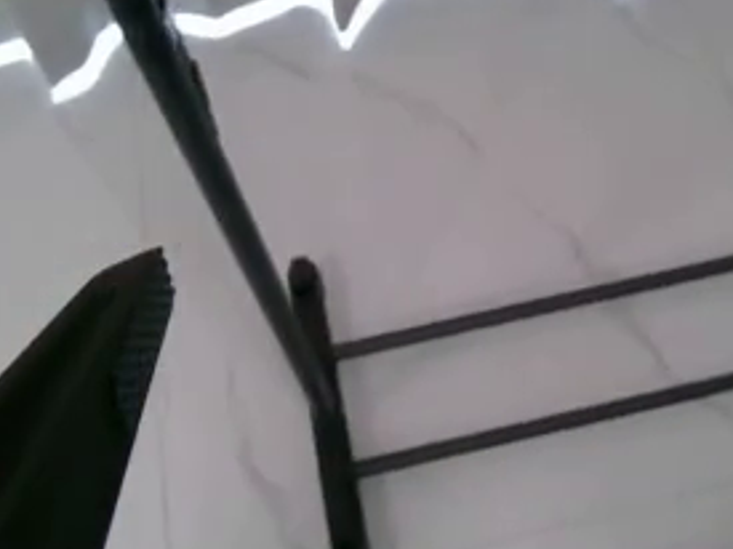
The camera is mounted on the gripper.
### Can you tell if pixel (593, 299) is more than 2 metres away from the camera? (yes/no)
no

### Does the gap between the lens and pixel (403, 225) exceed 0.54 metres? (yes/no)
yes

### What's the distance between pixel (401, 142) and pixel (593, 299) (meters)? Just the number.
0.334

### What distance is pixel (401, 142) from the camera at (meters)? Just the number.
1.140

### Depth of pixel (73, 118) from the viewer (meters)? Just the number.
1.218

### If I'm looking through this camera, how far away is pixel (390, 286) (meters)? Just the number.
1.031

